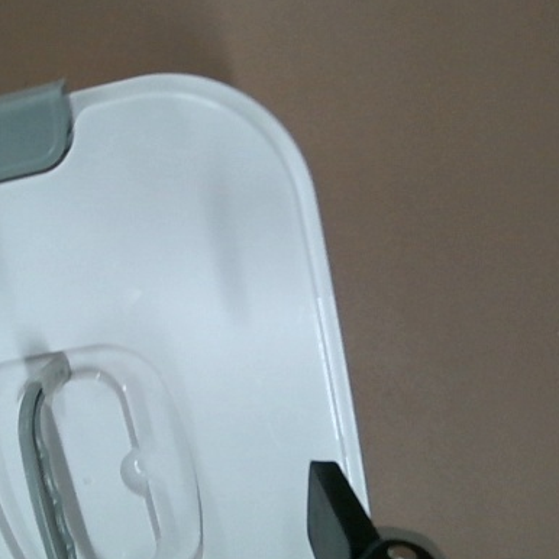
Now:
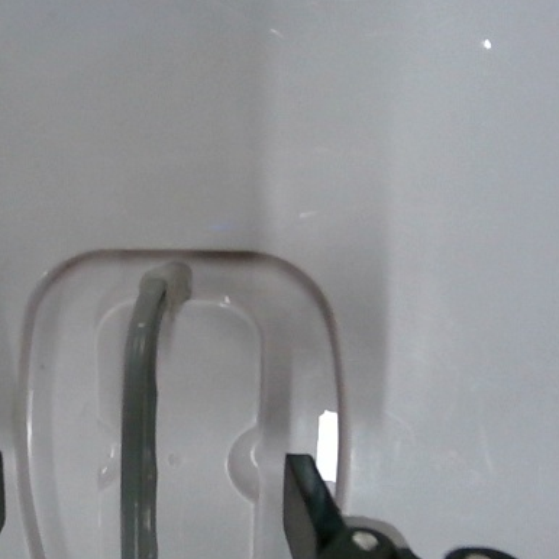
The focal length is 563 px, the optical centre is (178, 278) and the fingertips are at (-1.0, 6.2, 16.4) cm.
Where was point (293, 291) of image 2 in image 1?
[132, 363]
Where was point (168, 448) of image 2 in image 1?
[81, 474]
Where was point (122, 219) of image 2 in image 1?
[17, 339]
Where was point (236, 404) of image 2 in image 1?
[117, 439]
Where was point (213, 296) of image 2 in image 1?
[86, 374]
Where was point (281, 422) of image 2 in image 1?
[148, 444]
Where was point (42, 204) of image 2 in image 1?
out of view
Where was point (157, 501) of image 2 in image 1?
[81, 508]
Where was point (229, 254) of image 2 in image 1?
[88, 348]
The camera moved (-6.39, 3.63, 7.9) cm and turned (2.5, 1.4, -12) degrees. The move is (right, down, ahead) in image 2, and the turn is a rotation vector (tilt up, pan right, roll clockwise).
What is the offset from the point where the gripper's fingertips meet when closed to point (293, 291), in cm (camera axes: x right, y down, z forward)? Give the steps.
Same point in image 1: (132, 363)
Lens distortion: small
Corrected for the turn = (132, 363) rotated by (-2.5, -1.4, 12) degrees = (98, 375)
Parallax in x = 98 - 293 = -195 px
Pixels from centre = 98 - 178 = -80 px
Depth = (focal length * move right - pixels from centre * move ahead) / parallax = (563 * (-6.39) - (-80) * 7.9) / (-195) = (-3597.57 - (-632)) / (-195) = -2965.57 / (-195) = 15.2 cm
Right of the camera = (x - centre x) * depth / focal length = (293 - 178) * 15.2 / 563 = 3.1 cm
Down from the camera = (y - centre y) * depth / focal length = (291 - 278) * 15.2 / 563 = 0.4 cm
From the fingertips = (right, down, depth) - fingertips = (3.1, 0.4, 15.2) - (-1.0, 6.2, 16.4) = (4.1, -5.8, -1.2) cm
Between the fingers? no
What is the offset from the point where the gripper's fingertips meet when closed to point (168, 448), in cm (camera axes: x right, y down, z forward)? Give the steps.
Same point in image 1: (81, 474)
Lens distortion: small
Corrected for the turn = (81, 474) rotated by (-2.5, -1.4, 12) degrees = (23, 476)
Parallax in x = 23 - 168 = -145 px
Pixels from centre = 23 - 178 = -155 px
Depth = (focal length * move right - pixels from centre * move ahead) / parallax = (563 * (-6.39) - (-155) * 7.9) / (-145) = (-3597.57 - (-1224.5)) / (-145) = -2373.07 / (-145) = 16.4 cm
Right of the camera = (x - centre x) * depth / focal length = (168 - 178) * 16.4 / 563 = -0.3 cm
Down from the camera = (y - centre y) * depth / focal length = (448 - 278) * 16.4 / 563 = 5.0 cm
From the fingertips = (right, down, depth) - fingertips = (-0.3, 5.0, 16.4) - (-1.0, 6.2, 16.4) = (0.7, -1.2, 0.0) cm
Between the fingers? maybe
